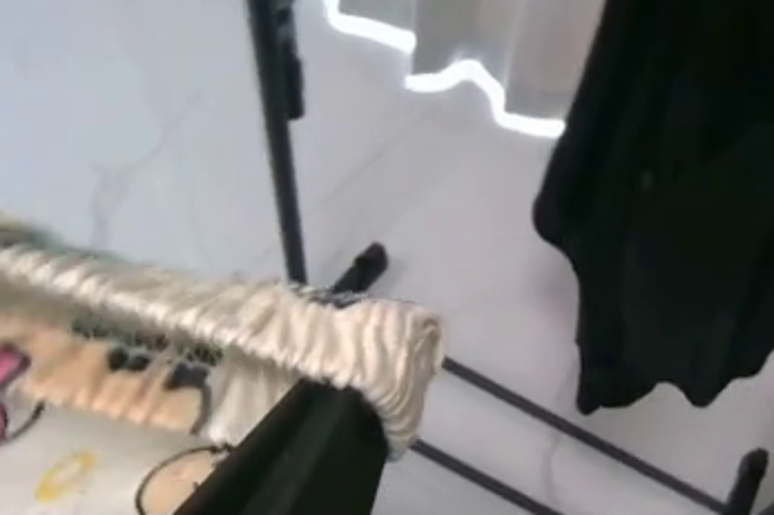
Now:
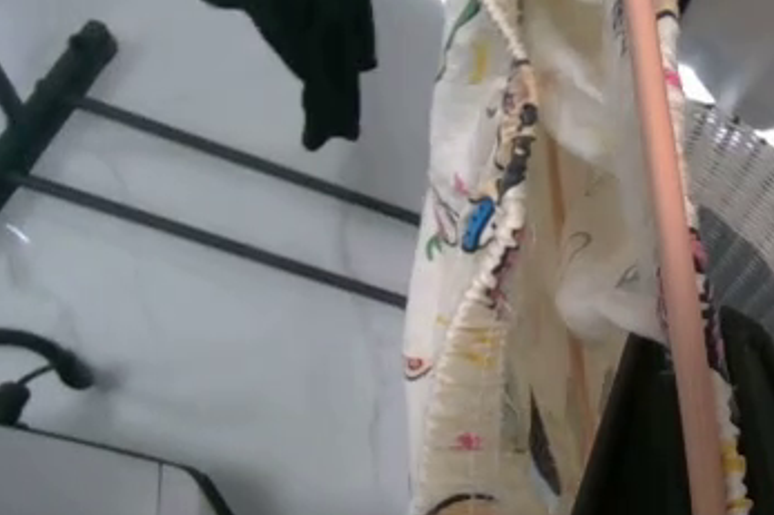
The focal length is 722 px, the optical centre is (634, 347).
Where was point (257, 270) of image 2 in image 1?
[470, 485]
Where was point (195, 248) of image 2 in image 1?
[419, 456]
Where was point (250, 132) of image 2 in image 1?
[485, 349]
